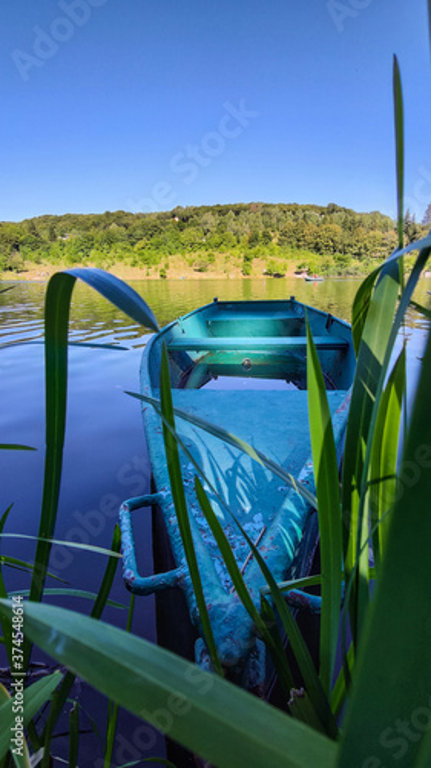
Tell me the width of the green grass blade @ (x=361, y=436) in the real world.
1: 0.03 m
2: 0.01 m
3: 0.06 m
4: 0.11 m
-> 1
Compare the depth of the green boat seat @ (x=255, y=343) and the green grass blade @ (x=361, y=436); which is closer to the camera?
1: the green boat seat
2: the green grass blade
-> 2
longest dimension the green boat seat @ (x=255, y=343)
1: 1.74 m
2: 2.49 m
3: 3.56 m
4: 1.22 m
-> 4
